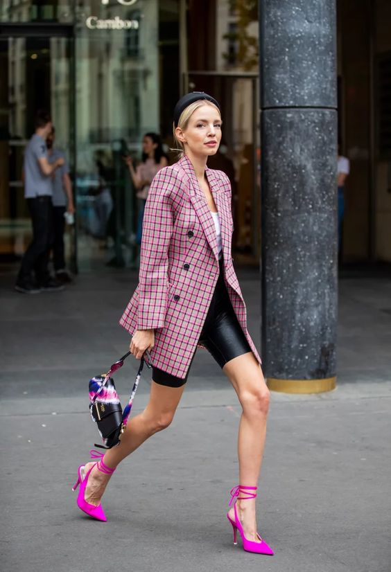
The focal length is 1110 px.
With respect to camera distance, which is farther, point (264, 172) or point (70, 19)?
point (70, 19)

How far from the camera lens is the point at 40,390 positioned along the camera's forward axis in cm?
756

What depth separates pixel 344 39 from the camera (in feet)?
55.4

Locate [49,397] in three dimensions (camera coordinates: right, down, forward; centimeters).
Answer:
(-97, 74, 737)

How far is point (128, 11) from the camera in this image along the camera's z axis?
1537 cm

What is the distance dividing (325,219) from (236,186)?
941 centimetres

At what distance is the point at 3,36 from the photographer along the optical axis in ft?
50.6

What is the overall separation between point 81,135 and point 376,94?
4.57 metres

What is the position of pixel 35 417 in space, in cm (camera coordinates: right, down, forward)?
(-99, 81, 687)

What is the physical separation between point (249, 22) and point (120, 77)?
6.79ft

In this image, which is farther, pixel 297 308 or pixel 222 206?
pixel 297 308

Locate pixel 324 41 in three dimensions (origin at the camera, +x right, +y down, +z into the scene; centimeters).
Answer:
(85, -160, 724)

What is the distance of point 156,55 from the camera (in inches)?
612

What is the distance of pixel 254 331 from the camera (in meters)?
10.0

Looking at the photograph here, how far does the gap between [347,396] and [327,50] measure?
229cm

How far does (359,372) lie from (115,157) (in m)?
8.12

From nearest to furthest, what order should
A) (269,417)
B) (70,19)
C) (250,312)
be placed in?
(269,417), (250,312), (70,19)

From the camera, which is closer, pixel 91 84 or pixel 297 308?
pixel 297 308

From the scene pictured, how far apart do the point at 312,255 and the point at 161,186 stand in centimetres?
296

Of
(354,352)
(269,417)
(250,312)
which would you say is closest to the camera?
(269,417)

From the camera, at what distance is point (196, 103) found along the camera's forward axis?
179 inches

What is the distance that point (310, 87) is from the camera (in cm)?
721

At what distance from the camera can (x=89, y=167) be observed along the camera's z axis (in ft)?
50.9
